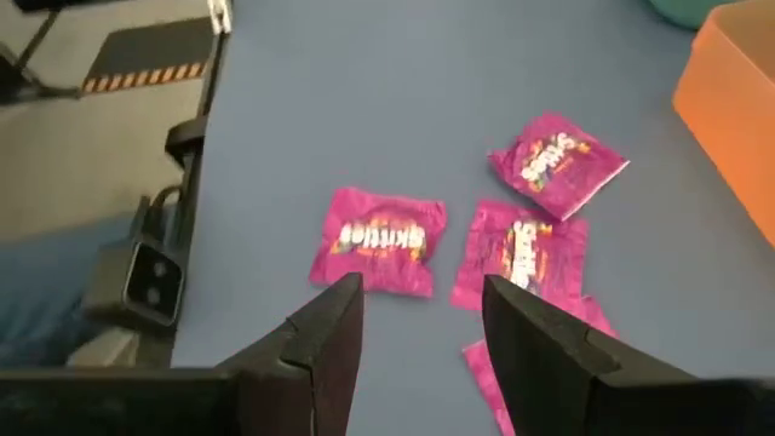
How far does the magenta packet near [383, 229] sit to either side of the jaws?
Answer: Left: 1.5 cm
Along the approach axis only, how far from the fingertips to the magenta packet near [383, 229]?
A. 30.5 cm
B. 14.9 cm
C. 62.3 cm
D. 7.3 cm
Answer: B
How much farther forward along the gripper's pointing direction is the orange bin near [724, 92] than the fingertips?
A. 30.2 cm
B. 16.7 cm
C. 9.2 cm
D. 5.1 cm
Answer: B
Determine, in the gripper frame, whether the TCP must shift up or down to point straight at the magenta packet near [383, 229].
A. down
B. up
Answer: A
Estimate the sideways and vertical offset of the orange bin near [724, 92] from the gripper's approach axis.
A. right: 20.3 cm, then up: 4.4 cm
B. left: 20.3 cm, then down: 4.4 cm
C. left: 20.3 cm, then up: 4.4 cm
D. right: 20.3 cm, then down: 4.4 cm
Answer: A
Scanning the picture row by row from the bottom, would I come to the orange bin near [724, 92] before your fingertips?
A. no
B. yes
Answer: A
